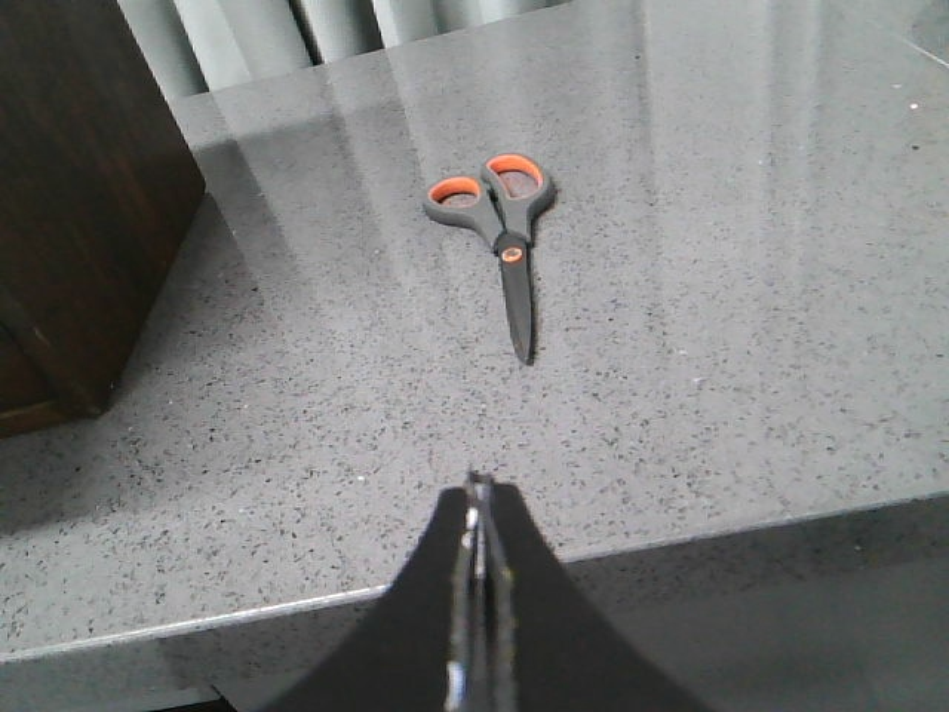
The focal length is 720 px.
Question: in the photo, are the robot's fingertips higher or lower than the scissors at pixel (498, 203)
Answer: In the photo, the robot's fingertips appear lower than the scissors at pixel (498, 203).

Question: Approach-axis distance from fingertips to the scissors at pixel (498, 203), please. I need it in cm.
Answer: Still 33.5 cm.

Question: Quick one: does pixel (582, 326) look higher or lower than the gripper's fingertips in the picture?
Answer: Pixel (582, 326) is higher in the picture.

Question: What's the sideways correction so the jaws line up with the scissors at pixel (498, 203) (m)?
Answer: 0.015 m to the right, roughly.

